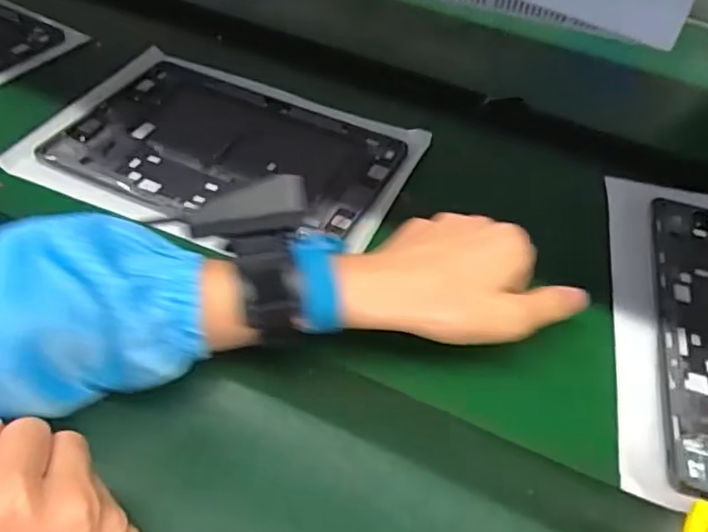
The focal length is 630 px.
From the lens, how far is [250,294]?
33.8 cm

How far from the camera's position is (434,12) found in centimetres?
72.2

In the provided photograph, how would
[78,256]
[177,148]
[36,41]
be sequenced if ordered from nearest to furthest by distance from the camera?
[78,256], [177,148], [36,41]

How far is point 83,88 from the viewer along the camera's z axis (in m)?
0.56

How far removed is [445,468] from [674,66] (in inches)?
21.71

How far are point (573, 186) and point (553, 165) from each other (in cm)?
2.7

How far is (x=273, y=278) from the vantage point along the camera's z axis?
0.34m

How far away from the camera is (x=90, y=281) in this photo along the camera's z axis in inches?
12.03

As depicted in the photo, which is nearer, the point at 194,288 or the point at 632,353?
the point at 194,288

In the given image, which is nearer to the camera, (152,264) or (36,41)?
(152,264)

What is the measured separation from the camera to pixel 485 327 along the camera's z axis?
0.36m

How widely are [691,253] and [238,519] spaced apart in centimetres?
38.4

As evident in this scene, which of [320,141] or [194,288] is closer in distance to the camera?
[194,288]

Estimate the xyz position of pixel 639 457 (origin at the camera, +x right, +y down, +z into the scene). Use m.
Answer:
(0.165, 0.110, 0.362)

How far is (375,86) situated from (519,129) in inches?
5.68

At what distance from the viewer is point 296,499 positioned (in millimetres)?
324

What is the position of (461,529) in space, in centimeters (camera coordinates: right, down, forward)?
(5.5, 13.4, 32.0)

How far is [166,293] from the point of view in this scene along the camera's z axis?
32.6 centimetres

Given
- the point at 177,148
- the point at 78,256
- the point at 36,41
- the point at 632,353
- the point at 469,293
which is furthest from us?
the point at 36,41

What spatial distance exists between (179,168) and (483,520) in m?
0.34

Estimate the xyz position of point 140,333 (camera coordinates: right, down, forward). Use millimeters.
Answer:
(-108, 34, 316)

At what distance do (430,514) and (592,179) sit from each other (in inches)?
14.02

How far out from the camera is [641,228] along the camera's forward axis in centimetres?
49.3
